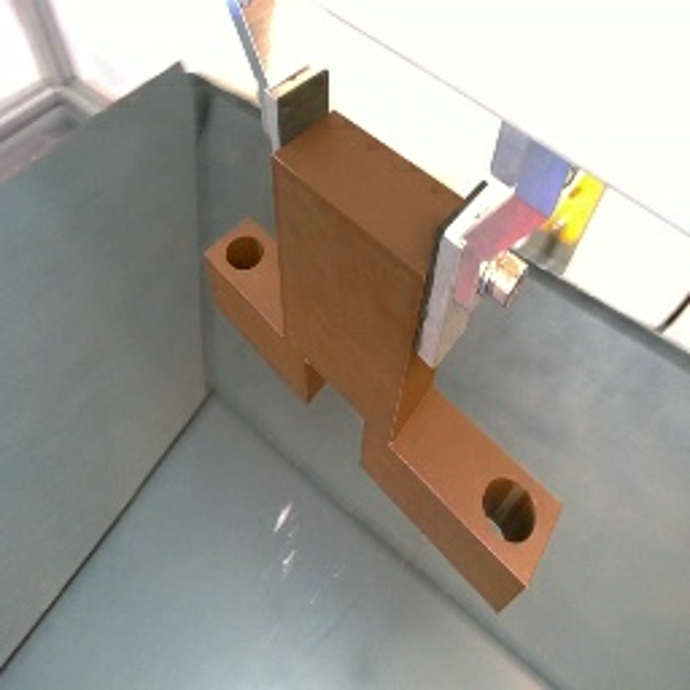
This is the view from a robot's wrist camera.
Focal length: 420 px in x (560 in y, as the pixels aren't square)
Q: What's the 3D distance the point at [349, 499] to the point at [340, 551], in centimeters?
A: About 3.3 centimeters.
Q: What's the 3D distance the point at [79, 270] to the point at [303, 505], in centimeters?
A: About 24.1 centimeters.
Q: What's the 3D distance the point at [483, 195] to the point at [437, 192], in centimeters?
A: About 2.8 centimeters.
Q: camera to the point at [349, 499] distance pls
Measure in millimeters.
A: About 378 millimeters.
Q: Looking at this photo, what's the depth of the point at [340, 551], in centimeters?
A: About 36.5 centimeters.
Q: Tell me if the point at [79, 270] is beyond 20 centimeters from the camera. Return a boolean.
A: True
